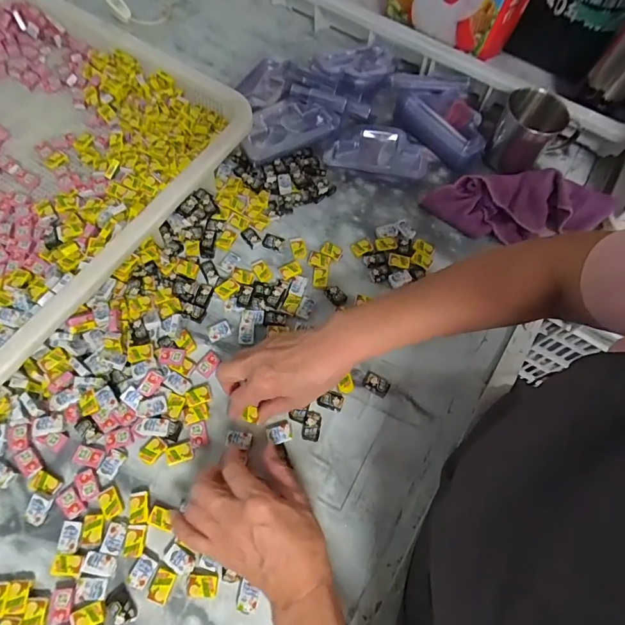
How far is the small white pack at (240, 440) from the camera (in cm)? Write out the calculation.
Endpoints: (227, 436), (251, 442)
Real span ≈ 2.7 cm
Apparent span = sqrt((251 - 227)^2 + (442 - 436)^2) = 25 px
Focal length ≈ 410 px
Distance = focal length * real span / apparent span = 410 * 2.7 / 25 = 44.3 cm
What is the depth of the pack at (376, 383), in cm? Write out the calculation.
Endpoints: (363, 377), (388, 390)
Real span ≈ 3.1 cm
Apparent span = sqrt((388 - 363)^2 + (390 - 377)^2) = 28 px
Distance = focal length * real span / apparent span = 410 * 3.1 / 28 = 45.4 cm
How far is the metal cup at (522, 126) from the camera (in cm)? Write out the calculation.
Endpoints: (543, 89), (504, 174)
Real span ≈ 13.0 cm
Apparent span = sqrt((543 - 504)^2 + (174 - 89)^2) = 94 px
Distance = focal length * real span / apparent span = 410 * 13.0 / 94 = 56.7 cm
